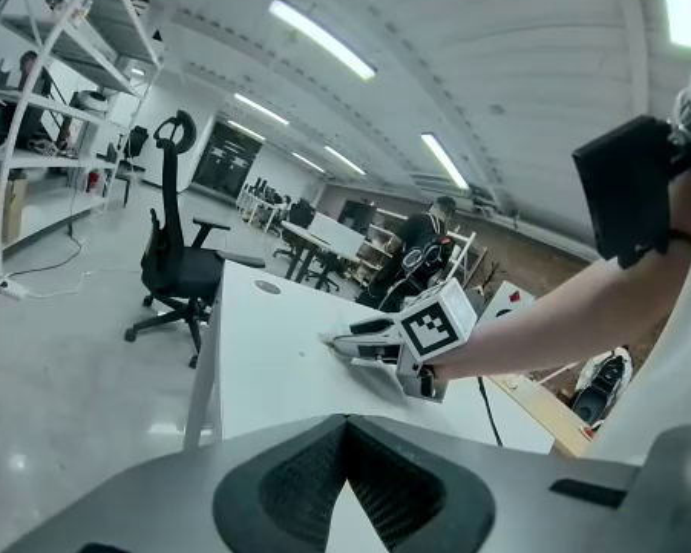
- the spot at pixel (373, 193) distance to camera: 576 centimetres
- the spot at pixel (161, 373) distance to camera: 91 centimetres
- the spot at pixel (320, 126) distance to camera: 484 centimetres
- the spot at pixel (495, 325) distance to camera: 24 centimetres
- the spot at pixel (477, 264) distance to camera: 395 centimetres
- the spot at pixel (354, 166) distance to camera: 545 centimetres
